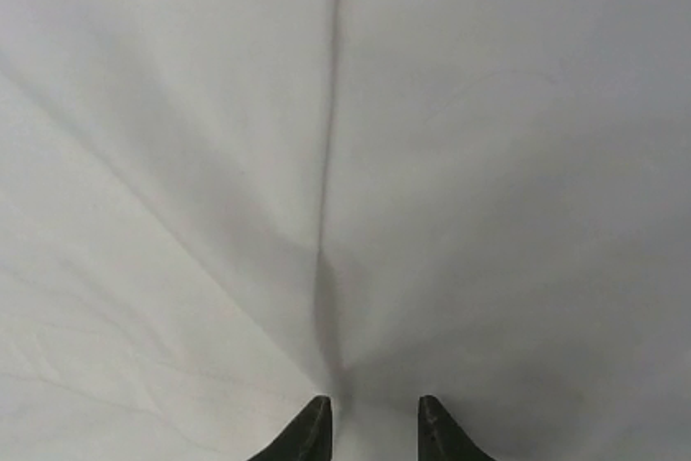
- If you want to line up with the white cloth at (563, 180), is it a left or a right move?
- right
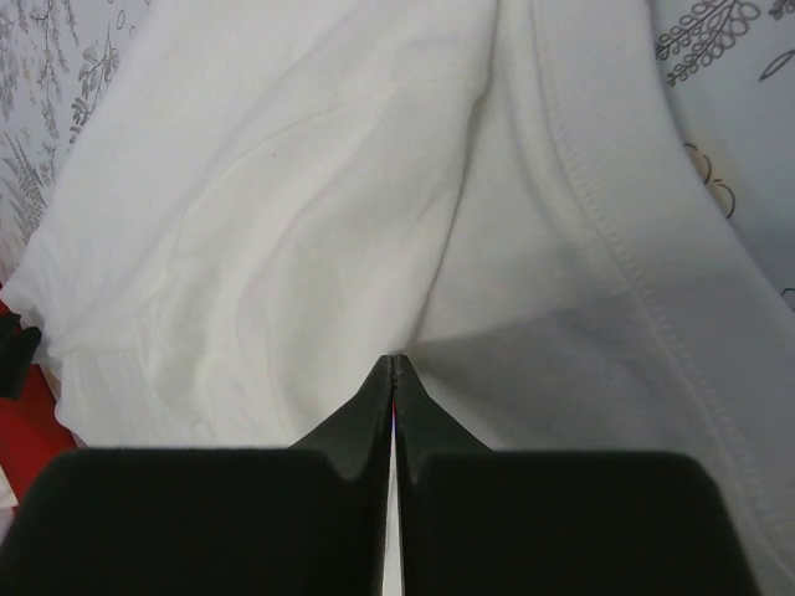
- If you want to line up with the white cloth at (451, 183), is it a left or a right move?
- right
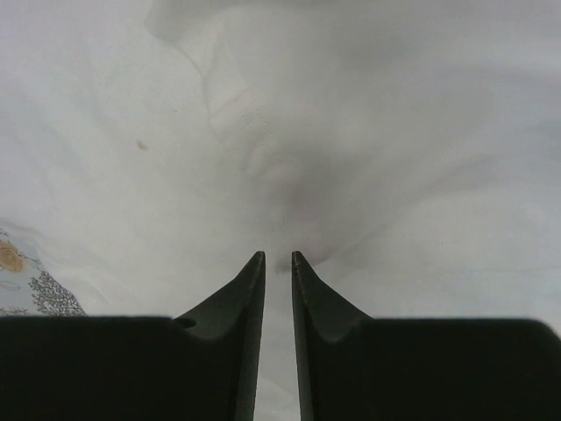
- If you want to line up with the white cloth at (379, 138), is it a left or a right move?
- right
